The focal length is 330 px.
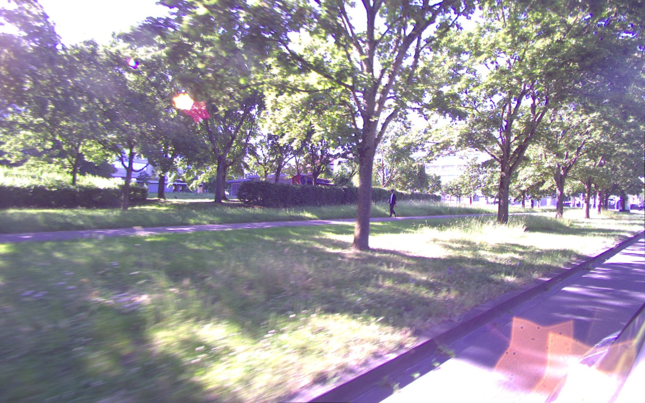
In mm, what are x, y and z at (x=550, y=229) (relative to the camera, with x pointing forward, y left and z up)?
(14110, -9842, -1299)

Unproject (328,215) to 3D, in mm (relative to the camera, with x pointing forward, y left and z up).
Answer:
(18495, -586, -932)

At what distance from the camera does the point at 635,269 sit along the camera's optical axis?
24.0ft

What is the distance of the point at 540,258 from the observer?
286 inches

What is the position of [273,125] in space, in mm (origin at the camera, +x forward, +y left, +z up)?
(10823, 1453, 2257)

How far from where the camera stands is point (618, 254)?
928 cm

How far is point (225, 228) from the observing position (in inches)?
432

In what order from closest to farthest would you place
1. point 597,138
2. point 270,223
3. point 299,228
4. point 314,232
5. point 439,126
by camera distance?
1. point 314,232
2. point 299,228
3. point 270,223
4. point 439,126
5. point 597,138

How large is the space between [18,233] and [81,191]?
15.3m

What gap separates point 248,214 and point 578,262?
11930 millimetres

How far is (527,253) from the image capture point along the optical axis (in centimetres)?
818

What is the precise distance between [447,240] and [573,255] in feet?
10.0

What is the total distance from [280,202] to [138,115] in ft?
38.2

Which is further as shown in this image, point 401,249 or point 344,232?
point 344,232

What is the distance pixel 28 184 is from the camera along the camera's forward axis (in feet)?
67.3

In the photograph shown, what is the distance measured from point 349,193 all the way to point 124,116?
22.8 m

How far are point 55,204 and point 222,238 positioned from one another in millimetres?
18879

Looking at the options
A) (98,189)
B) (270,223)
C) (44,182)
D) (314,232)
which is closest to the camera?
(314,232)

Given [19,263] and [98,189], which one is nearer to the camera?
[19,263]

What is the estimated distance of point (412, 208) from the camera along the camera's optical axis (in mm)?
25352

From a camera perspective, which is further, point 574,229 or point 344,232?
point 574,229

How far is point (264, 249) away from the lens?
7955 mm

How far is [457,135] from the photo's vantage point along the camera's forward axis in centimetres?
1240
